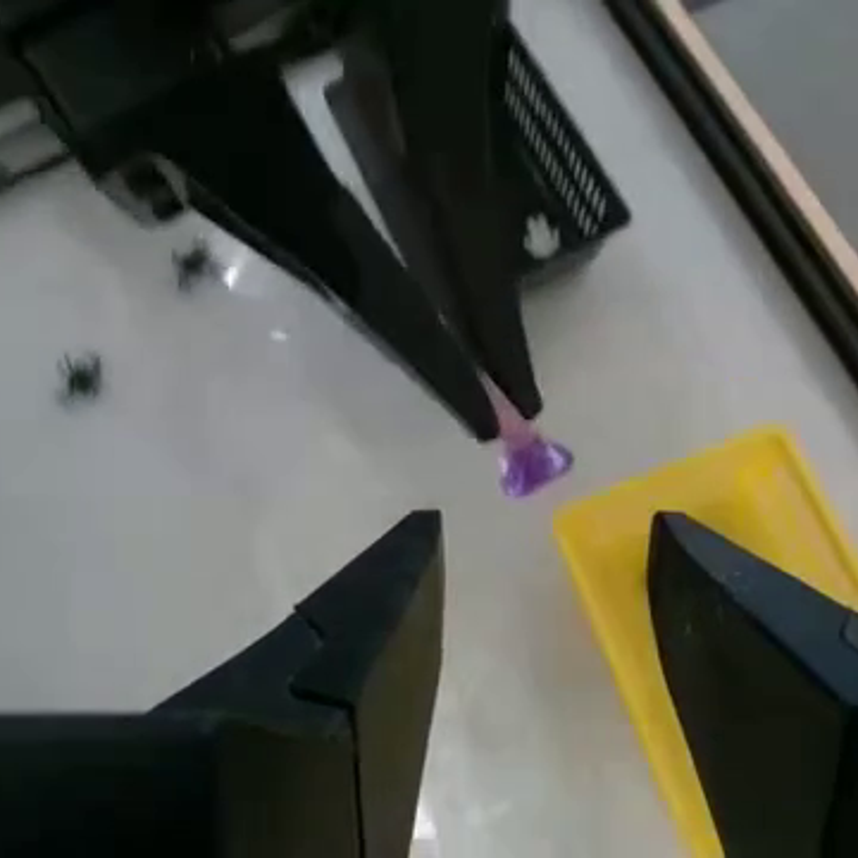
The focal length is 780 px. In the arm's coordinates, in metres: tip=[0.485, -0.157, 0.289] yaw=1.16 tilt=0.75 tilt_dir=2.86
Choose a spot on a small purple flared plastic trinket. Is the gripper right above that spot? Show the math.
Small purple flared plastic trinket: at (535, 463)
Where the gripper would land: (579, 682)
Error right in the image ≈ -0.006 m
Error up in the image ≈ 0.021 m
Image right, in the arm's axes = (cos(yaw), sin(yaw)) = (cos(1.16), sin(1.16)) = (0.399, 0.917)
Image up, in the arm's axes = (-sin(yaw), cos(yaw)) = (-0.917, 0.399)
Move = error right × image right + error up × image up = -0.006 × (0.399, 0.917) + 0.021 × (-0.917, 0.399) = (-0.022, 0.003) m
Goal = tip + move = (0.485, -0.157) + (-0.022, 0.003) = (0.463, -0.154) m
Distance to move = √((-0.022)² + 0.003²) = 0.022 m
Lined up (within 0.02 m)? 0.022 ≥ 0.02, so no
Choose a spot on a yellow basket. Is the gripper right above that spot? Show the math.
Yellow basket: at (742, 487)
Where the gripper would land: (579, 682)
Error right in the image ≈ 0.081 m
Error up in the image ≈ 0.088 m
Image right, in the arm's axes = (cos(yaw), sin(yaw)) = (cos(1.16), sin(1.16)) = (0.399, 0.917)
Image up, in the arm's axes = (-sin(yaw), cos(yaw)) = (-0.917, 0.399)
Move = error right × image right + error up × image up = 0.081 × (0.399, 0.917) + 0.088 × (-0.917, 0.399) = (-0.048, 0.109) m
Goal = tip + move = (0.485, -0.157) + (-0.048, 0.109) = (0.437, -0.048) m
Distance to move = √((-0.048)² + 0.109²) = 0.119 m
Lined up (within 0.02 m)? 0.119 ≥ 0.02, so no
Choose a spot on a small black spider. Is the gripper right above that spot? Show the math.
Small black spider: at (79, 368)
Where the gripper would land: (579, 682)
Error right in the image ≈ -0.277 m
Error up in the image ≈ 0.167 m
Image right, in the arm's axes = (cos(yaw), sin(yaw)) = (cos(1.16), sin(1.16)) = (0.399, 0.917)
Image up, in the arm's axes = (-sin(yaw), cos(yaw)) = (-0.917, 0.399)
Move = error right × image right + error up × image up = -0.277 × (0.399, 0.917) + 0.167 × (-0.917, 0.399) = (-0.264, -0.187) m
Goal = tip + move = (0.485, -0.157) + (-0.264, -0.187) = (0.221, -0.344) m
Distance to move = √((-0.264)² + (-0.187)²) = 0.324 m
Lined up (within 0.02 m)? 0.324 ≥ 0.02, so no
